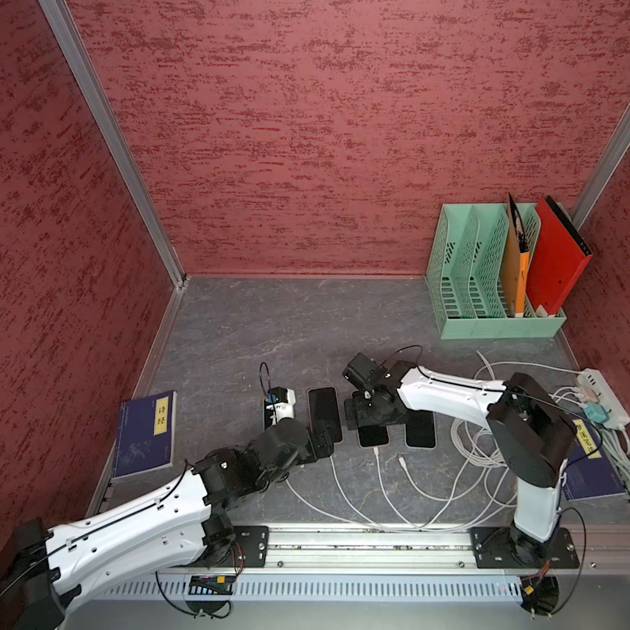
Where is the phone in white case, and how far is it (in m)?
(417, 436), 0.909 m
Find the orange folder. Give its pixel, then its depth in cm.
(517, 274), 91.3 cm
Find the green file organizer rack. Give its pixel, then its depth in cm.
(469, 286), 117.5 cm
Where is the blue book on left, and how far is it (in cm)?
(146, 431), 88.7 cm
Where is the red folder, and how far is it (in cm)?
(550, 281), 95.0 cm
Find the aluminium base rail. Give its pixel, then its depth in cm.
(309, 561), 74.8 cm
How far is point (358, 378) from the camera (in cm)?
75.2
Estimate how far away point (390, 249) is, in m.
1.19
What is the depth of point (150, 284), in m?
1.11
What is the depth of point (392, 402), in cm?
67.6
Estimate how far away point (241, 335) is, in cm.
109.4
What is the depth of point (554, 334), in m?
1.08
